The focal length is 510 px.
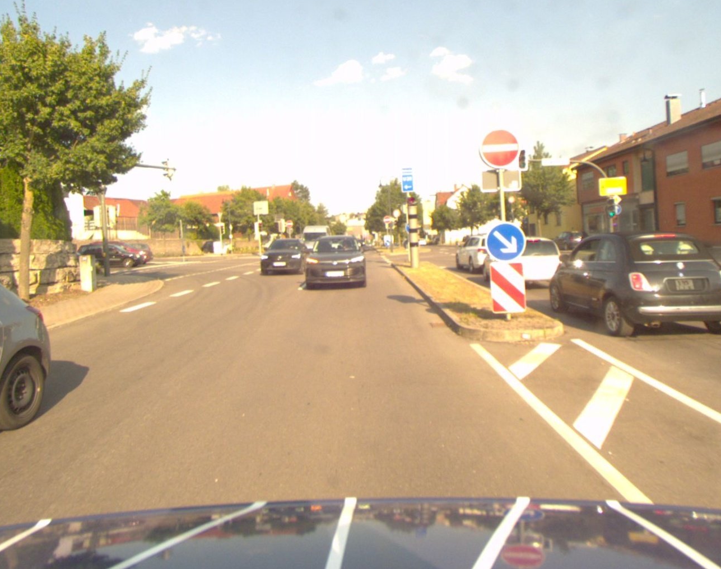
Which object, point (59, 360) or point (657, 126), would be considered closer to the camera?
point (59, 360)

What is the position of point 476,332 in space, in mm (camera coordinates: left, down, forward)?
(-1752, 698, 7858)

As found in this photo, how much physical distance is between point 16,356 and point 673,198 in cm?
3590

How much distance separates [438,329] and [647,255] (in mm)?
3430

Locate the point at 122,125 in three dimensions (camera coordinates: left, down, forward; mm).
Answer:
(6663, -4480, 13812)

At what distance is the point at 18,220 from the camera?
15.4 metres

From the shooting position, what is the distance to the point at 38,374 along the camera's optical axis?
4685 millimetres

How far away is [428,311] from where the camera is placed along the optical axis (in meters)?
11.0

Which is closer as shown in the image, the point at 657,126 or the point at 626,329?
the point at 626,329

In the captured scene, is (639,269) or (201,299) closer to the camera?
(639,269)

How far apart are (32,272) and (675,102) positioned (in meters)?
39.6

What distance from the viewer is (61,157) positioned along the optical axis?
12550mm

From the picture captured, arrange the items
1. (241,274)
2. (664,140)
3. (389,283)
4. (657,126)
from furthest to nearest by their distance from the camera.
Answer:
(657,126), (664,140), (241,274), (389,283)

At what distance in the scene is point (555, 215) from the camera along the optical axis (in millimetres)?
51338

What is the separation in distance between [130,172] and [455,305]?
34.7 ft

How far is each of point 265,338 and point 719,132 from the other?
2898cm

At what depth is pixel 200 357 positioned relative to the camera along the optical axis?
7.59m

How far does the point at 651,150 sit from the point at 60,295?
3519 cm

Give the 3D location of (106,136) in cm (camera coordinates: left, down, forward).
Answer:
(674, -395, 1313)

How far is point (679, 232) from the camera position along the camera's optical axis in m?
31.5

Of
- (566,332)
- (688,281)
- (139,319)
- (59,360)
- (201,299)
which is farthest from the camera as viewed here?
(201,299)

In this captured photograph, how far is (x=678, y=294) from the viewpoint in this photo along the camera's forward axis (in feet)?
23.0

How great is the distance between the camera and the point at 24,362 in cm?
440
